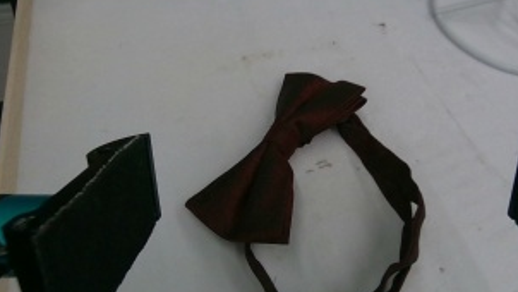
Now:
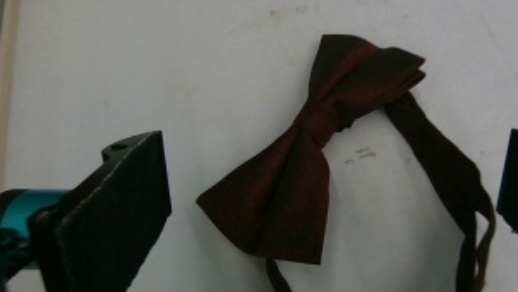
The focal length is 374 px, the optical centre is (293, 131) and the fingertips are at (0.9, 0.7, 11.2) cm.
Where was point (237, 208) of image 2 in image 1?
[220, 206]
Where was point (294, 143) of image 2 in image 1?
[264, 153]
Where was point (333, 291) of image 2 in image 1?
[300, 272]
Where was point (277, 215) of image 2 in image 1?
[252, 208]
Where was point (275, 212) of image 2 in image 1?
[250, 206]
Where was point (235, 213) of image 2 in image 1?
[218, 210]
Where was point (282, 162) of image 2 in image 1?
[255, 168]
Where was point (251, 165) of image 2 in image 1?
[230, 173]
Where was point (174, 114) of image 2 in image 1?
[163, 138]
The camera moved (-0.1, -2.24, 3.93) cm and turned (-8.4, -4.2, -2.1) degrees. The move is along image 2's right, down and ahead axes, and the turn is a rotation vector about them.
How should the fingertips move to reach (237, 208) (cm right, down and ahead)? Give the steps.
In image 1: (220, 206)
Lens distortion: small
With the camera's turn undone = (220, 206) rotated by (8.4, 4.2, 2.1) degrees = (248, 148)
Disparity in y = 148 - 208 = -60 px
Pixels from centre = 148 - 131 = 17 px
Depth = (focal length · move down - pixels from centre · move ahead) / disparity = (374 · (-2.24) - 17 · 3.93) / (-60) = (-837.76 - 66.81) / (-60) = -904.57 / (-60) = 15.1 cm
Right of the camera = (x - centre x) · depth / focal length = (237 - 293) · 15.1 / 374 = -2.3 cm
Down from the camera = (y - centre y) · depth / focal length = (208 - 131) · 15.1 / 374 = 3.1 cm
From the fingertips = (right, down, depth) - fingertips = (-2.3, 3.1, 15.1) - (0.9, 0.7, 11.2) = (-3.2, 2.4, 3.9) cm
Between the fingers? no
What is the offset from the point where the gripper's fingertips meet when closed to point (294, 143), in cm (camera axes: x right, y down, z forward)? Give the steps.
In image 1: (264, 153)
Lens distortion: small
With the camera's turn undone = (264, 153) rotated by (8.4, 4.2, 2.1) degrees = (292, 97)
Disparity in y = 97 - 143 = -46 px
Pixels from centre = 97 - 131 = -34 px
Depth = (focal length · move down - pixels from centre · move ahead) / disparity = (374 · (-2.24) - (-34) · 3.93) / (-46) = (-837.76 - (-133.62)) / (-46) = -704.14 / (-46) = 15.3 cm
Right of the camera = (x - centre x) · depth / focal length = (294 - 293) · 15.3 / 374 = 0.0 cm
Down from the camera = (y - centre y) · depth / focal length = (143 - 131) · 15.3 / 374 = 0.5 cm
From the fingertips = (right, down, depth) - fingertips = (0.0, 0.5, 15.3) - (0.9, 0.7, 11.2) = (-0.9, -0.2, 4.1) cm
Between the fingers? no
